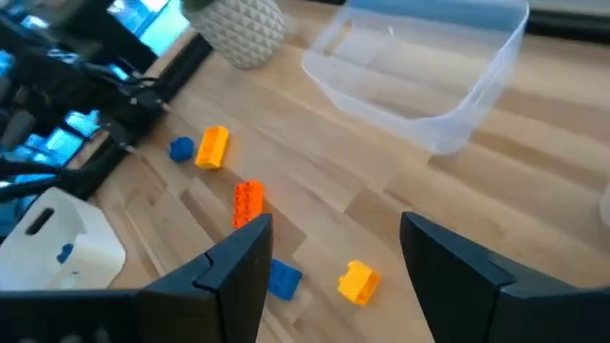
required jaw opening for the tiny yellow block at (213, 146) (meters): 0.04
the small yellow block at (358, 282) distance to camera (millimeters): 273
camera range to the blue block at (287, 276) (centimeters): 32
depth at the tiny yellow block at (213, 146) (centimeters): 47
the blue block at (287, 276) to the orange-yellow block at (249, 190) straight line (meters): 0.13
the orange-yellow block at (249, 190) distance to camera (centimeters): 40
